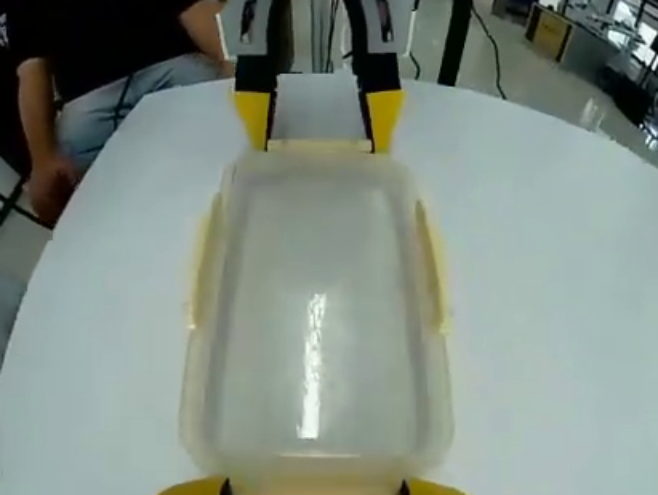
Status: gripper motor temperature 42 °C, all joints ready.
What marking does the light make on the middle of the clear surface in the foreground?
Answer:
A bright white streak
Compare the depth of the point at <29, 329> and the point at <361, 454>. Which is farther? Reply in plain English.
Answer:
The farther one is the point at <29, 329>.
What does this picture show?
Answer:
A clear plastic container with pale yellow side clips sits on a white table between yellow-tipped grippers, with a seated person at the left.
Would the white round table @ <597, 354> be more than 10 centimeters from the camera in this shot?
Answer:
yes
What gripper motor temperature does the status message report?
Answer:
42 °C
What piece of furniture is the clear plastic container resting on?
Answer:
Table
